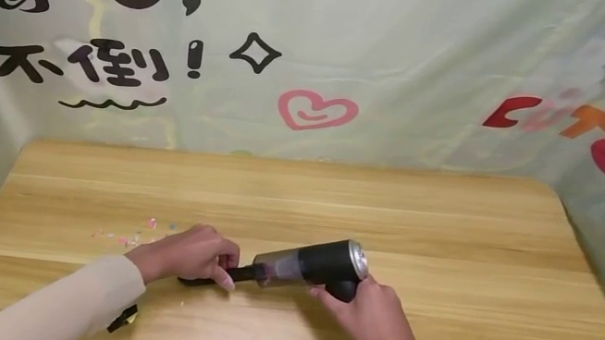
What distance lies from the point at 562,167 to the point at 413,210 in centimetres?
26.0

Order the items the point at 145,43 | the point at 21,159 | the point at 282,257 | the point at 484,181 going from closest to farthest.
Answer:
the point at 145,43 → the point at 282,257 → the point at 21,159 → the point at 484,181

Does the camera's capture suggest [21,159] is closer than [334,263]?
No

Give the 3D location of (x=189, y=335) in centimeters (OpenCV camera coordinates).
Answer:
(-16.1, 26.3, 63.4)

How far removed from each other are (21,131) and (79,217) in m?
0.231

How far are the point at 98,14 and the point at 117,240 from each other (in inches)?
16.11

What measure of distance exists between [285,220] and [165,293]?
0.244 meters

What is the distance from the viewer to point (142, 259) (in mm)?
527

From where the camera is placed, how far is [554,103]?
73.7cm

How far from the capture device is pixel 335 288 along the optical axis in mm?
605

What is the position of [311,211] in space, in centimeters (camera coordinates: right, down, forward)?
(1.3, 8.0, 80.6)

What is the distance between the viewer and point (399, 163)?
0.878m

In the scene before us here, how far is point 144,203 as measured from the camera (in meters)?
0.750

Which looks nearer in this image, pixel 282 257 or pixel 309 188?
pixel 282 257

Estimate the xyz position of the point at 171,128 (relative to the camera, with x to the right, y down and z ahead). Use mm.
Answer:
(-235, -82, 761)

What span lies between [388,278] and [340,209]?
14.0 cm

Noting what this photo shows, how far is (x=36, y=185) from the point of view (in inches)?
28.82

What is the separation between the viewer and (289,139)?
79.8cm

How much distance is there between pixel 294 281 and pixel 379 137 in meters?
0.319

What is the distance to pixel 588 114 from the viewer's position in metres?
0.756

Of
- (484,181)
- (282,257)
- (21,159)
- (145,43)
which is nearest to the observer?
(145,43)

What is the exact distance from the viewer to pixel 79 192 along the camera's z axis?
2.437 ft
